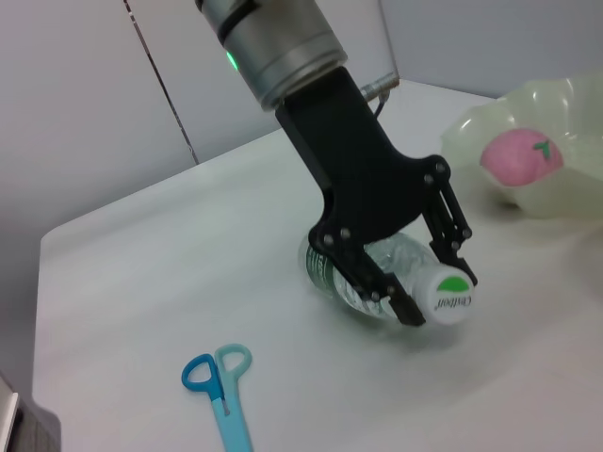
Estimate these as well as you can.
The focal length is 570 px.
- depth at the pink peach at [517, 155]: 48 cm
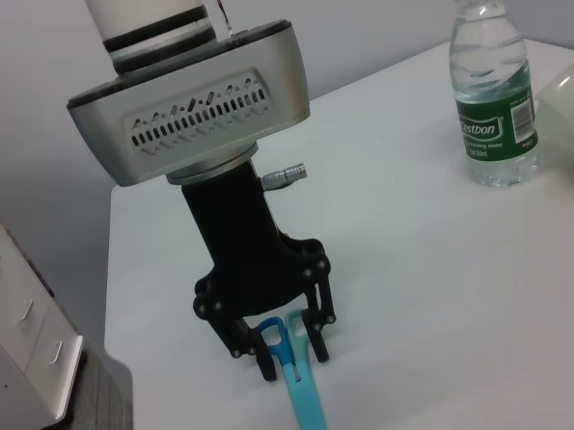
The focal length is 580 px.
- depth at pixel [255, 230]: 34 cm
